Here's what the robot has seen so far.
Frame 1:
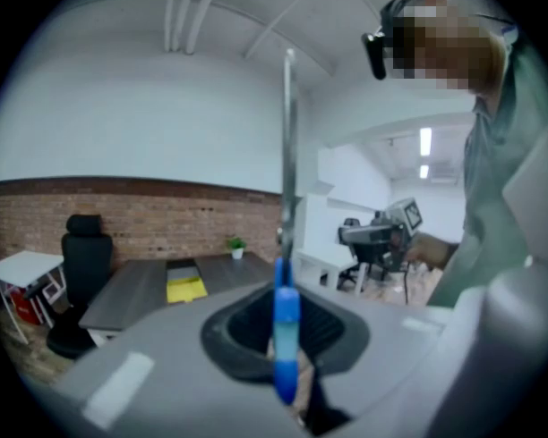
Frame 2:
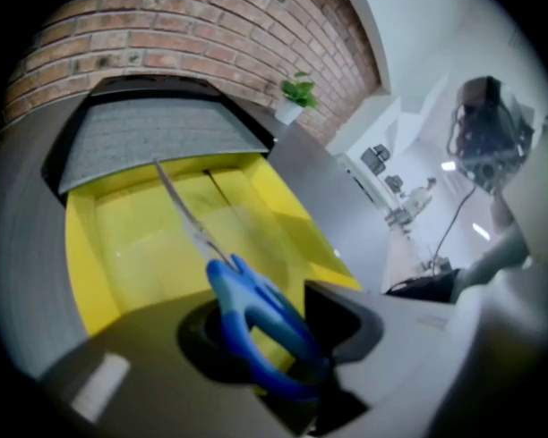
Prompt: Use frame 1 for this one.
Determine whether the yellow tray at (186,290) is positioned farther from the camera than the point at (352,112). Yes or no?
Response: no

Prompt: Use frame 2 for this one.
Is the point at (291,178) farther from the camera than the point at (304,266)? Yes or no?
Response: yes

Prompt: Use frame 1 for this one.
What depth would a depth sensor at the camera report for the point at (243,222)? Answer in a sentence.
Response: It's about 1.36 m away.

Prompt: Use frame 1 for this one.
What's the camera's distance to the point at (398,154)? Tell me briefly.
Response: Estimated at 2.79 m.

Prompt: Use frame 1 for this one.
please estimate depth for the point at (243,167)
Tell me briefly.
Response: Estimated at 1.16 m.

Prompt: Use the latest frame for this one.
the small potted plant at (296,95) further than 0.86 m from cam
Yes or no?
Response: no

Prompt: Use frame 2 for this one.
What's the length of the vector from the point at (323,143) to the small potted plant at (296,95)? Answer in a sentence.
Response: The distance is about 0.79 m.

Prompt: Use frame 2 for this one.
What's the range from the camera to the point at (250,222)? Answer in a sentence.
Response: The camera is 0.15 m from the point at (250,222).

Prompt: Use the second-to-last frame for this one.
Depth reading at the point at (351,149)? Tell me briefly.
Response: Maybe 2.31 m.

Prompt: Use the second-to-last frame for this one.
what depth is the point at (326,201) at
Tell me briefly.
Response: About 1.79 m.

